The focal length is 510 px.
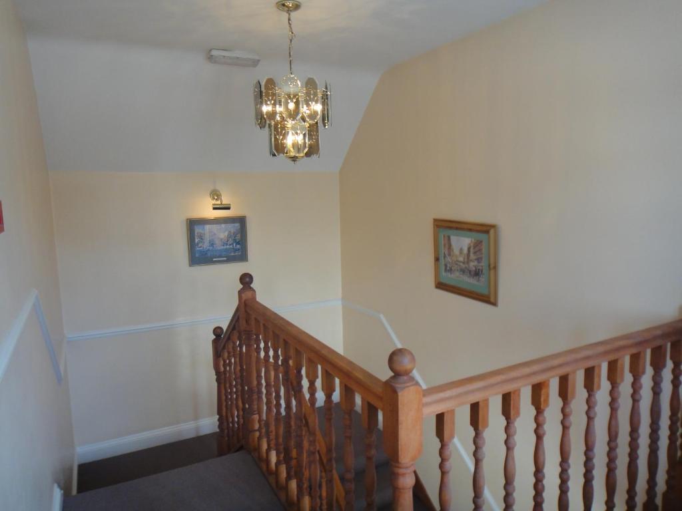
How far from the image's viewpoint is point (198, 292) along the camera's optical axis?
4707 millimetres

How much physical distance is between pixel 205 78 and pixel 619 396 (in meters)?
3.28

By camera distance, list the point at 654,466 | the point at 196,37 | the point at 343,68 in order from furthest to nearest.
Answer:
1. the point at 343,68
2. the point at 196,37
3. the point at 654,466

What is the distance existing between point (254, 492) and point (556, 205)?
2.13 m

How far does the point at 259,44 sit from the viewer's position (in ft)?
10.8

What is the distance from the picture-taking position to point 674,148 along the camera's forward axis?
7.15 feet

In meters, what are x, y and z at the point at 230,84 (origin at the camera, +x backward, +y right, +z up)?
(-3.86, -0.83, 1.28)

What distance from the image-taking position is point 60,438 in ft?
10.2

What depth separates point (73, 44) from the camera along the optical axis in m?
3.16

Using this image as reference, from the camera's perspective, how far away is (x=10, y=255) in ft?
6.53

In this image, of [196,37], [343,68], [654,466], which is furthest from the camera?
[343,68]

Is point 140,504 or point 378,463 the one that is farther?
point 378,463

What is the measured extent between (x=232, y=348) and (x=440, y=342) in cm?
157

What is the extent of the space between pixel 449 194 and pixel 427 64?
3.11 ft

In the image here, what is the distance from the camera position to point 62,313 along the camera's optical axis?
165 inches

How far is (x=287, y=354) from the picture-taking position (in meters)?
2.17

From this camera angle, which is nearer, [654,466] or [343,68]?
[654,466]

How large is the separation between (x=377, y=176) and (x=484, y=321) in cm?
169

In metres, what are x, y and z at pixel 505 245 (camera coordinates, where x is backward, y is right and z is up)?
(-3.12, 1.00, 0.06)

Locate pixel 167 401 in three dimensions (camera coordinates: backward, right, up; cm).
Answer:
(-470, -159, -134)

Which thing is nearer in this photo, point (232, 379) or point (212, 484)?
point (212, 484)

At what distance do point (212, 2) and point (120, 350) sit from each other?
3.09 m

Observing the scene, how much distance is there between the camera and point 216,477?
2.64 m
